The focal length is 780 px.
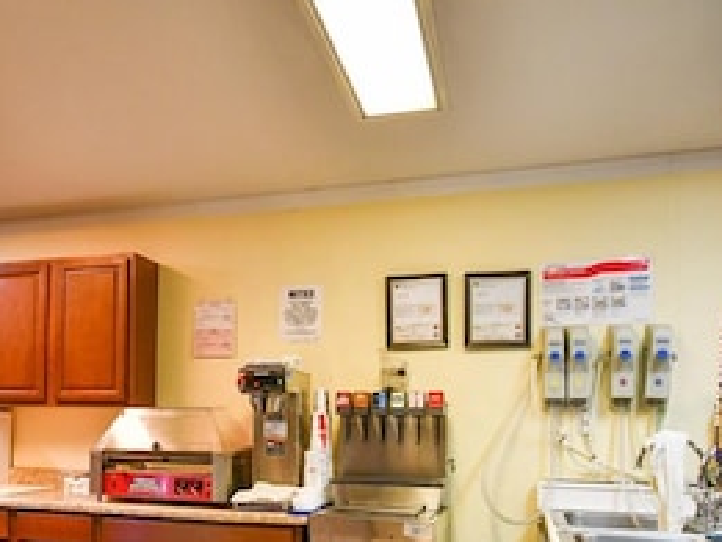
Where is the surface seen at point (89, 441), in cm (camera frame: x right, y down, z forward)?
(-153, 95, 411)

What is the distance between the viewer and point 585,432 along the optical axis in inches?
148

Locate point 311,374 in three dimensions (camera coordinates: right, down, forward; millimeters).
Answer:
(-268, 536, 3994)

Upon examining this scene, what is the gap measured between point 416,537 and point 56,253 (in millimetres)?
2574

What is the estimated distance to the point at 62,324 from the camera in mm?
3886

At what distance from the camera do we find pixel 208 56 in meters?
2.59

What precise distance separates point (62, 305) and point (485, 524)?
7.79 ft

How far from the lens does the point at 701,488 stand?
9.08ft

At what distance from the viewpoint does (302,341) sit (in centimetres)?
403

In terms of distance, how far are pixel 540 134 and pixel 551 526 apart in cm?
156

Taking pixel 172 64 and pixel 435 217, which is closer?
pixel 172 64

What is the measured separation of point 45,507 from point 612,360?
2659mm

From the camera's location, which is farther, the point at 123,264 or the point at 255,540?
the point at 123,264

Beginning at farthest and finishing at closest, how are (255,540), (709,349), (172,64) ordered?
(709,349) → (255,540) → (172,64)

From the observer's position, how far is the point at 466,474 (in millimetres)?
3776

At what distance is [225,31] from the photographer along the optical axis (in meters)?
2.45

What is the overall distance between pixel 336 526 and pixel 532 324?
4.50 feet

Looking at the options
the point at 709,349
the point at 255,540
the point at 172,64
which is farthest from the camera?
the point at 709,349

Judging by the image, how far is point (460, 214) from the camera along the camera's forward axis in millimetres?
4011

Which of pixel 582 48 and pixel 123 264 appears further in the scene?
pixel 123 264

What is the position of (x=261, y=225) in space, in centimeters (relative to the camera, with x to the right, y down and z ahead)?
(-55, -23, 418)

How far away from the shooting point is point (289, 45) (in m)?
2.58

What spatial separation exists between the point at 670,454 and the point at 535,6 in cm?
167
